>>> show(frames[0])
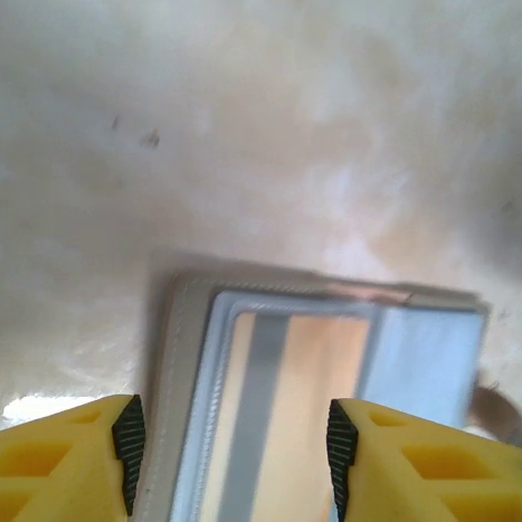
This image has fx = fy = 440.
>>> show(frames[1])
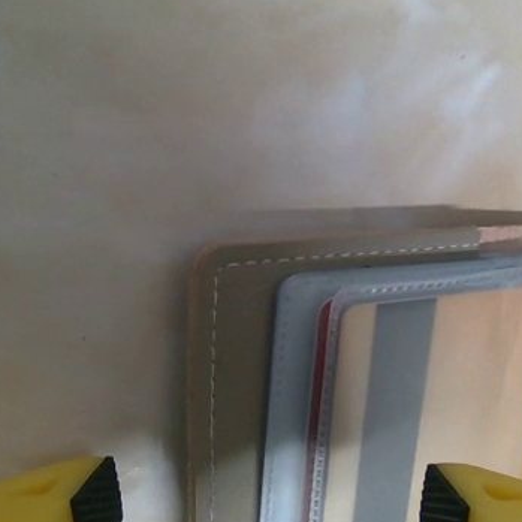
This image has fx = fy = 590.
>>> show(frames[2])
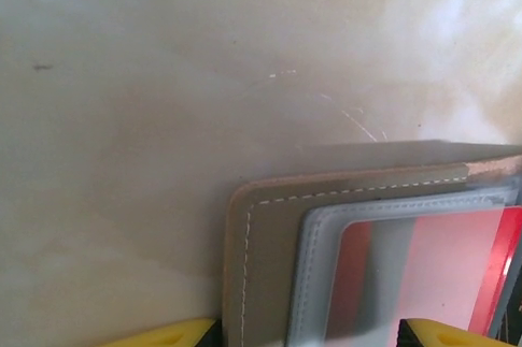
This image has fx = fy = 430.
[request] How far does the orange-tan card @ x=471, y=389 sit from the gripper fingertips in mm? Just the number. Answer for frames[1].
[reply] 48
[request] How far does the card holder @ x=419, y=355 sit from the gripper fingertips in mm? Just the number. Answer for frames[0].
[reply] 120
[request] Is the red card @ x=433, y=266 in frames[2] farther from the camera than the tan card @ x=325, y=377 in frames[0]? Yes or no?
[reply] No
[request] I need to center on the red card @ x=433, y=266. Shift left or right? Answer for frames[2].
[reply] right
